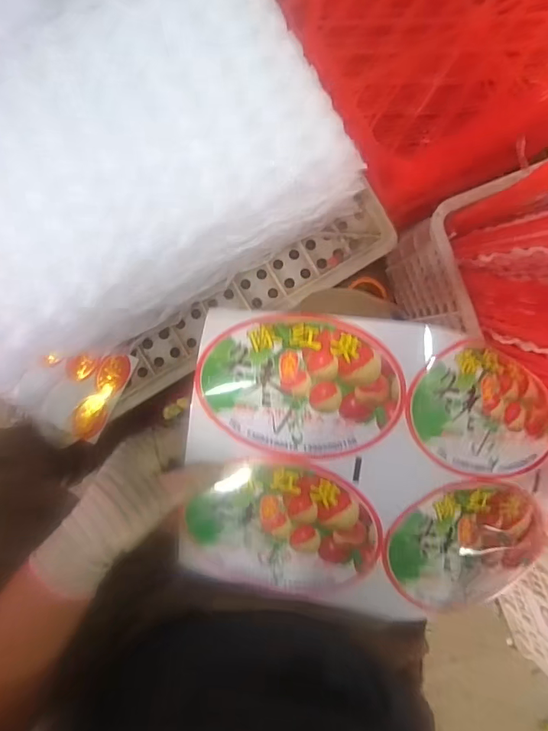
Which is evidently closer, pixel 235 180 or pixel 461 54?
pixel 235 180

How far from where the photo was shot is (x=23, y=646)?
1.039 feet

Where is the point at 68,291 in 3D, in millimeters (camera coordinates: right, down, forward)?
(-173, -62, 374)

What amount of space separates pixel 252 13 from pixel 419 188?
13.46 inches

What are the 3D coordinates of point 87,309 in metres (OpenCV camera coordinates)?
(-0.162, -0.048, 0.387)

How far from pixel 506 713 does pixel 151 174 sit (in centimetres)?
114.4

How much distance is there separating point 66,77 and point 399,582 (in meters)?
0.51

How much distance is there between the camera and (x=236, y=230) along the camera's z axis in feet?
1.36

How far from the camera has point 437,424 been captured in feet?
1.26

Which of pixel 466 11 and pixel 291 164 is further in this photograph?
pixel 466 11

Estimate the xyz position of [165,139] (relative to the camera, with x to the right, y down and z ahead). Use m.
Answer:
(-0.093, -0.193, 0.389)

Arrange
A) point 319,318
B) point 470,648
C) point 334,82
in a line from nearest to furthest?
point 319,318 → point 334,82 → point 470,648

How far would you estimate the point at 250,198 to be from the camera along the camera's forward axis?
0.40 meters

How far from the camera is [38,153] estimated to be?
1.245ft

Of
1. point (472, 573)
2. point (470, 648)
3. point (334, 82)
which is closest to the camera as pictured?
point (472, 573)

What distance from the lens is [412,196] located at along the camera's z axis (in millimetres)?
657

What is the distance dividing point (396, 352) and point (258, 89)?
250 millimetres

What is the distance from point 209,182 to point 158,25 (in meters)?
0.15

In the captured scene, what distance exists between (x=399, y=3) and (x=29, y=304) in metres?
0.62

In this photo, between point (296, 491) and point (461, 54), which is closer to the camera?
point (296, 491)

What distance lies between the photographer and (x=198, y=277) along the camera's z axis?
1.493ft

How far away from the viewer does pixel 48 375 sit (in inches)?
21.45

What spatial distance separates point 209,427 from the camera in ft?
1.25
